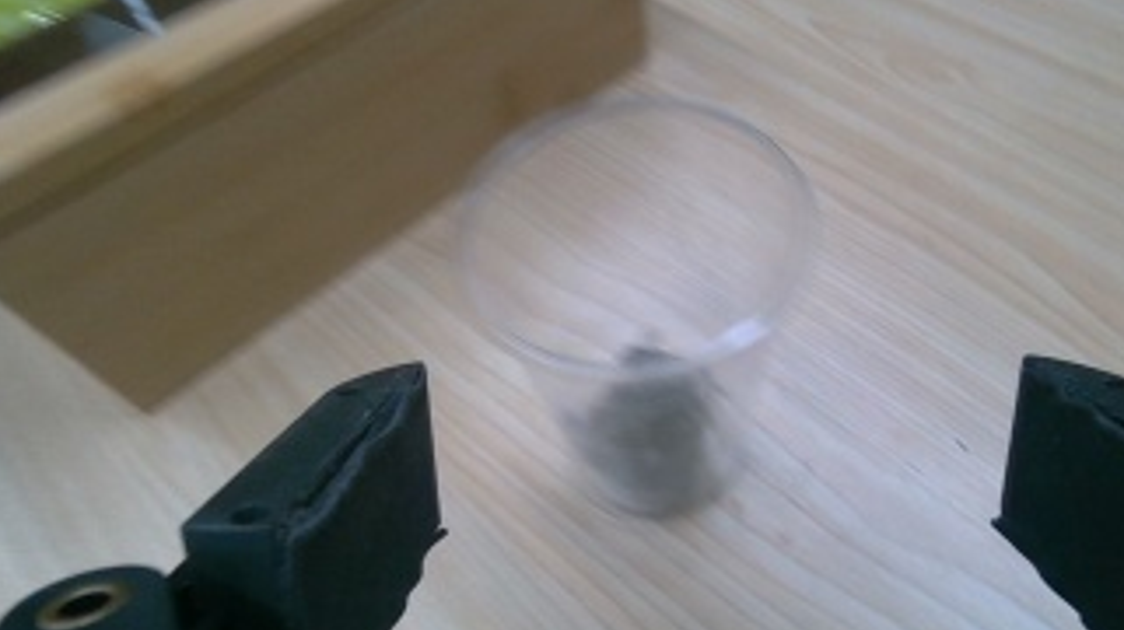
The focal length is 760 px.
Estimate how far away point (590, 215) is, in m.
0.167
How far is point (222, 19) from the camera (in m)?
0.203
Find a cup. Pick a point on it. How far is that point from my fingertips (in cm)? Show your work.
Where the fingertips would meet: at (717, 390), depth ≈ 11.2 cm
Cup: at (639, 215), depth ≈ 17.2 cm
Ahead = object depth - fingertip depth = 17.2 - 11.2 = 6.0 cm
Right of the fingertips ≈ -1.3 cm
Down from the fingertips ≈ -3.6 cm
Total distance = √(ahead² + right² + down²) = √(6.0² + (-1.3)² + (-3.6)²) = 7.1 cm
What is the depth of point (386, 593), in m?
0.077
